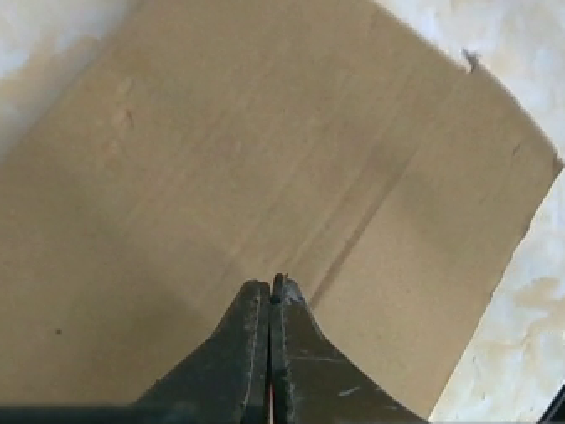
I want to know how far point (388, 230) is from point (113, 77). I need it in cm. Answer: approx. 9.2 cm
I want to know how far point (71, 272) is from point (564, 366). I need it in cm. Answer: approx. 25.1 cm
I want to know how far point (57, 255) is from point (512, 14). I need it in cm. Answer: approx. 25.6 cm
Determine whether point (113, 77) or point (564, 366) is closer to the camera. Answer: point (113, 77)
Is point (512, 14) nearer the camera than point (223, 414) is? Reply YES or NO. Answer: NO
